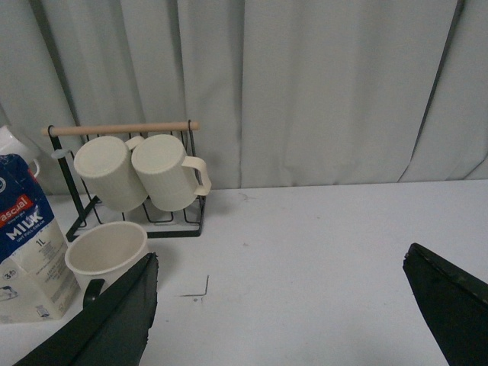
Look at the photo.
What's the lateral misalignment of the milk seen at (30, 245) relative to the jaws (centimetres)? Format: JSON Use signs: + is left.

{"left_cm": 24.8}

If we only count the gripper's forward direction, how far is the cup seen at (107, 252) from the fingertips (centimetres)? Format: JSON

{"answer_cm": 23.7}

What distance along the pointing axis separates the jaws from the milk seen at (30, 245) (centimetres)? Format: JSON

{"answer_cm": 18.2}

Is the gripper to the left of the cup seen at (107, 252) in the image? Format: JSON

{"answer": false}

